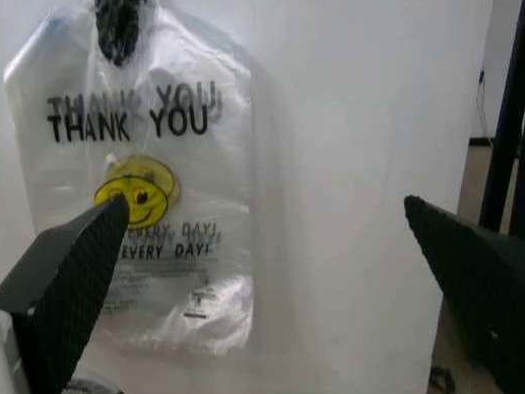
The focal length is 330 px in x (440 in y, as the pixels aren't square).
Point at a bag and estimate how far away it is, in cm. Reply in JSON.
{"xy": [153, 130], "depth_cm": 45.2}
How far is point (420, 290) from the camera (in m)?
0.551
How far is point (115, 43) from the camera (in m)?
0.434
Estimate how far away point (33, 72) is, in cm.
44.3
